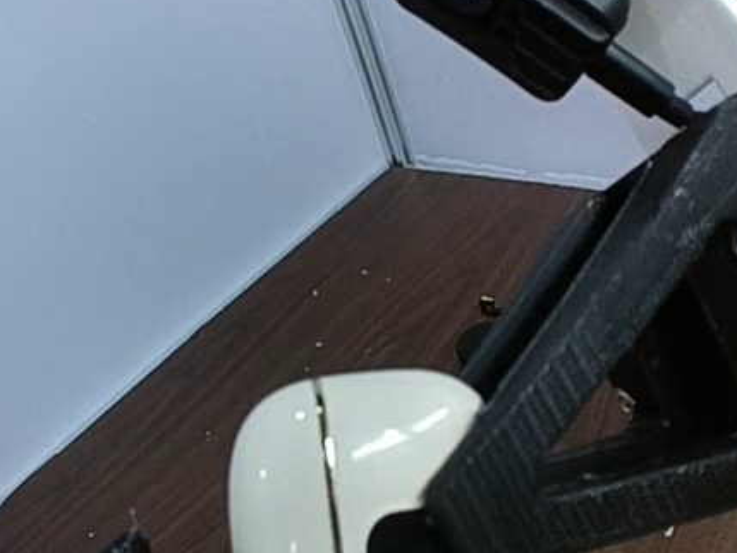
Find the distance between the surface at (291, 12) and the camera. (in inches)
27.2 inches.
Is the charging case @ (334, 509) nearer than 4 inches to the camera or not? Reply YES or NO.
YES.
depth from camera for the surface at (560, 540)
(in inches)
2.9 inches.
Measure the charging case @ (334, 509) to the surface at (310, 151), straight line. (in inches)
28.1 inches.
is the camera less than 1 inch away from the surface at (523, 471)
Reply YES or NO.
NO.
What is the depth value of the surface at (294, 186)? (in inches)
29.4 inches.
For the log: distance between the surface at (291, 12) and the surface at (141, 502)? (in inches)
23.6 inches.
